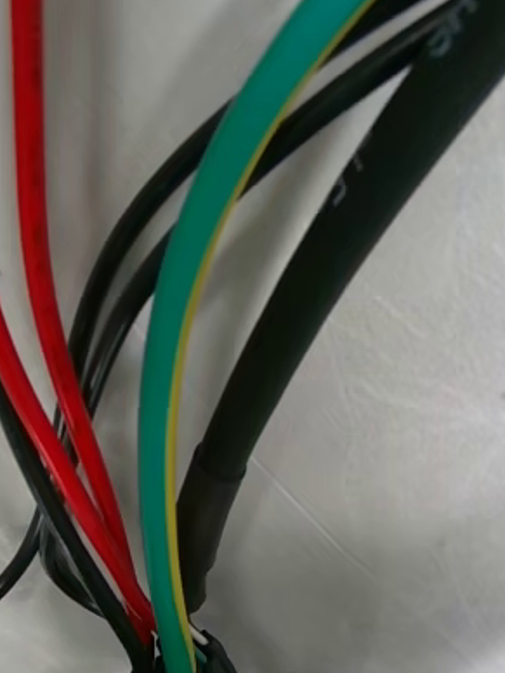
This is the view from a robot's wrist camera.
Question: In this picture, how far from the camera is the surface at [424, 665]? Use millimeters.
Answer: 84 mm.

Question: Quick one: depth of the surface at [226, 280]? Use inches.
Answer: 2.5 in.

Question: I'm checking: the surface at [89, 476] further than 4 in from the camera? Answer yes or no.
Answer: No.

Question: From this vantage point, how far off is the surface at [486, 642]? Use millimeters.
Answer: 81 mm.

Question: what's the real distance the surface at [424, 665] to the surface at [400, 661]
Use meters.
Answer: 0.003 m.

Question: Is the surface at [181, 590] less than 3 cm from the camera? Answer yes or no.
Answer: No.

